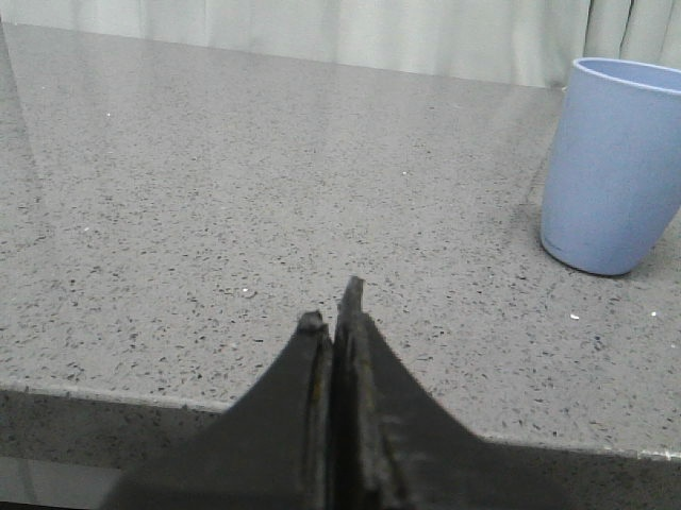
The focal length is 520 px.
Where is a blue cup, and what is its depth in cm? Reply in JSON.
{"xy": [615, 165], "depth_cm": 25.7}
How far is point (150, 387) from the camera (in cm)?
18.9
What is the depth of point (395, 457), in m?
0.065
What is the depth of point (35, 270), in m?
0.242
